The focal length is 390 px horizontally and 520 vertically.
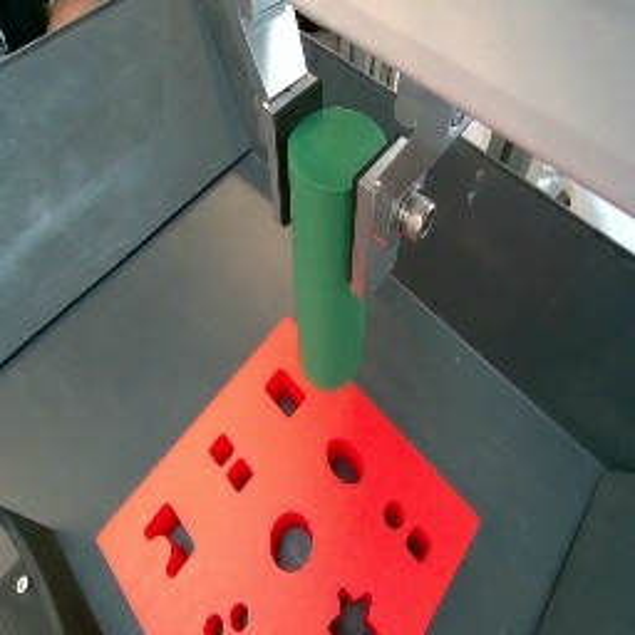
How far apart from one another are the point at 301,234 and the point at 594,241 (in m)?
0.267

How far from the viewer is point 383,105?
37.1 cm

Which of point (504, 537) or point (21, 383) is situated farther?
point (21, 383)

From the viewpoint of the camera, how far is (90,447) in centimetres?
40.3

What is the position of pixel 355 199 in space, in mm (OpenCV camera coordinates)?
(14, -27, 117)

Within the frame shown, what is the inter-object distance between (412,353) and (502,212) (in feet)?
0.510

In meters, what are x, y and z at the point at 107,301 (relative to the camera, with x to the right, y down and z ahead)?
(-0.252, -0.015, 0.479)

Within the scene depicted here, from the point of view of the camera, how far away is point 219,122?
1.835 feet

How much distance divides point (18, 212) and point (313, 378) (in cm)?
44.0

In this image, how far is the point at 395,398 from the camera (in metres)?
0.419

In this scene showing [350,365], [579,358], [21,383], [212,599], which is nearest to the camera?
[350,365]

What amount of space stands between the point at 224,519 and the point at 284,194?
250 millimetres

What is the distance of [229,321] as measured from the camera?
46.2 cm

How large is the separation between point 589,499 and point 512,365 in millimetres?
116

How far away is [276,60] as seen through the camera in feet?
0.396

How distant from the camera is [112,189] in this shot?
494mm

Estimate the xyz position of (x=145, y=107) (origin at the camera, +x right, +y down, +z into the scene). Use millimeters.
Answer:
(-220, -209, 511)

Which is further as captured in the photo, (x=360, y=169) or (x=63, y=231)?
(x=63, y=231)

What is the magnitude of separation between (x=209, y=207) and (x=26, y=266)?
0.224 m

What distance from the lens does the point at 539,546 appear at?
1.166ft

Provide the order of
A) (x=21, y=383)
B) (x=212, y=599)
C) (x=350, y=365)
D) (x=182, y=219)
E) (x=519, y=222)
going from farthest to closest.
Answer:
(x=182, y=219) → (x=21, y=383) → (x=519, y=222) → (x=212, y=599) → (x=350, y=365)

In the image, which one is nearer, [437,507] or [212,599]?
[212,599]

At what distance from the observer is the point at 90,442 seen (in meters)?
0.405
